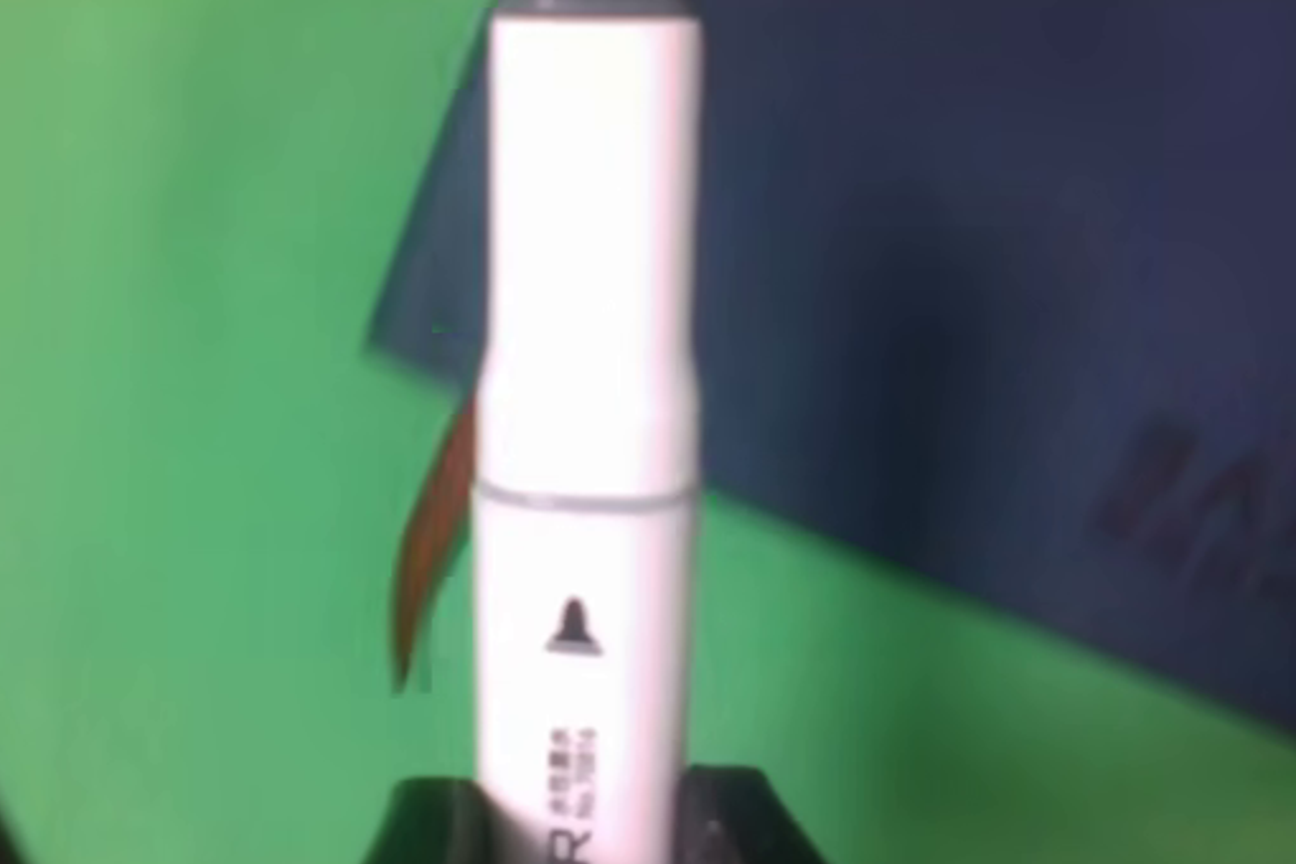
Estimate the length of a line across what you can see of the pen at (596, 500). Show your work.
True span ≈ 1.6 cm
Edge pixels: (473, 498), (694, 503)
Span in the image = √((694 − 473)² + (503 − 498)²) = 221 px
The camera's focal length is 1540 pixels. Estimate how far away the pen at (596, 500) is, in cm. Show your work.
Depth = focal length × true span / span in the image = 1540 × 1.6 / 221 = 11.1 cm
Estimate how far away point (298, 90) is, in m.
0.22
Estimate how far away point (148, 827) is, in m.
0.24
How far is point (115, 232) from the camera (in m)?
0.22
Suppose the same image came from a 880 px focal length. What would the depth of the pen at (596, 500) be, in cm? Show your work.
Depth = focal length × true span / span in the image = 880 × 1.6 / 221 = 6.4 cm
